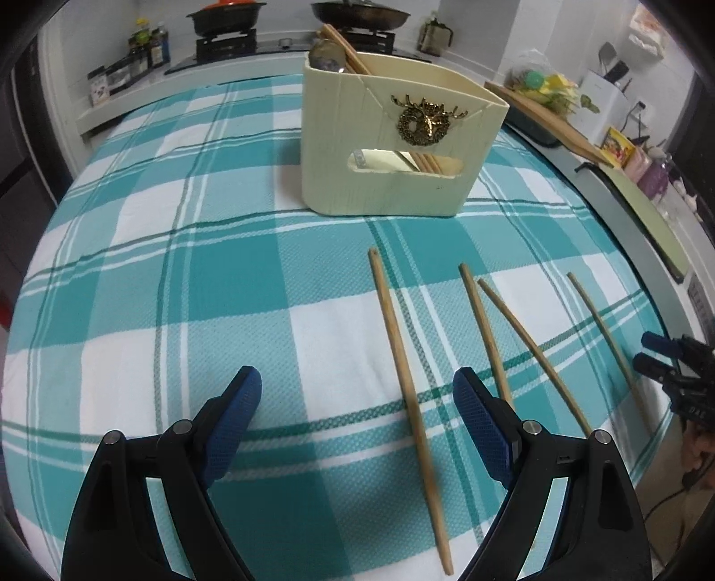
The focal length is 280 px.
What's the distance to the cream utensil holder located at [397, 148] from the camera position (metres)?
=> The range from the camera to the cream utensil holder located at [397, 148] is 0.177 metres.
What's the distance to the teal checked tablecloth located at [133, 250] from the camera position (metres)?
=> The range from the camera to the teal checked tablecloth located at [133, 250] is 0.185 metres.
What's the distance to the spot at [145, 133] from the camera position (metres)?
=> The range from the camera to the spot at [145, 133] is 0.309 metres.
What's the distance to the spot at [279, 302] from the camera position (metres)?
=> The range from the camera to the spot at [279, 302] is 0.179 metres.
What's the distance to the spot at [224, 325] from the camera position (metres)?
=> The range from the camera to the spot at [224, 325] is 0.164 metres.
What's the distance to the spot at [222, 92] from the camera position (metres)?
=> The range from the camera to the spot at [222, 92] is 0.406 metres.
